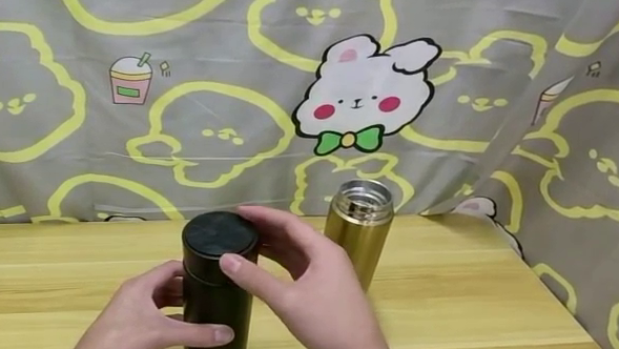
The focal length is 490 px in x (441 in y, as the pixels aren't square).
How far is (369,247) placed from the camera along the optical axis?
534mm

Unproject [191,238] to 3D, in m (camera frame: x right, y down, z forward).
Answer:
(-0.119, 0.072, 0.480)

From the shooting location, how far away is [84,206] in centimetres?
68.5

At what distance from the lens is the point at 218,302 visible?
418 millimetres

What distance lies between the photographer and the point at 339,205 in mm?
513

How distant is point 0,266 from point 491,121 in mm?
707

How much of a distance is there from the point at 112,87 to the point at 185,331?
374mm

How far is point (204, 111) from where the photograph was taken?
2.153 ft

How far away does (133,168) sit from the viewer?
0.682 m

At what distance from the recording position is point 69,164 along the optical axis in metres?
0.644

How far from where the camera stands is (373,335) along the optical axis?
1.107 ft

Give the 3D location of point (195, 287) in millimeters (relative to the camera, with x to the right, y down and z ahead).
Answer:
(-99, 110, 414)

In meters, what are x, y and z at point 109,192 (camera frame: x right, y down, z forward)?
(-0.296, 0.030, 0.689)

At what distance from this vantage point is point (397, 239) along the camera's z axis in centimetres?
77.7
